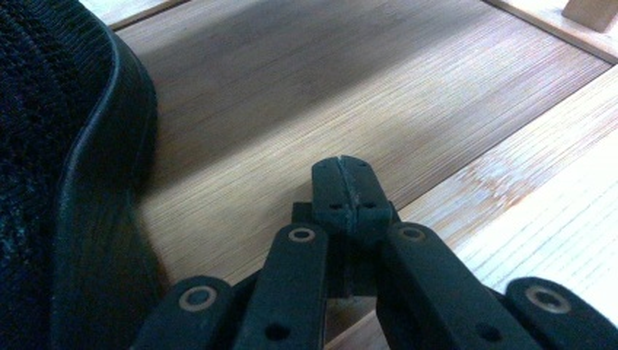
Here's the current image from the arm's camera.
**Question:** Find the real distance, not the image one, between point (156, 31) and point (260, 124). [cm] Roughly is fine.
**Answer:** Just about 11 centimeters.

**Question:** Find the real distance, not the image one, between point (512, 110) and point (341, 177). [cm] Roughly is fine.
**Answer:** Just about 9 centimeters.

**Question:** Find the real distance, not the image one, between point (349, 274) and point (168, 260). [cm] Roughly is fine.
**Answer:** Just about 7 centimeters.

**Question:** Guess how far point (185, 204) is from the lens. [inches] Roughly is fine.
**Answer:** Point (185, 204) sits about 5 inches away.

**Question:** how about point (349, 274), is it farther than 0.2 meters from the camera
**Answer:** nope

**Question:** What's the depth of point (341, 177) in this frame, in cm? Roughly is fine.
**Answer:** Approximately 9 centimeters.

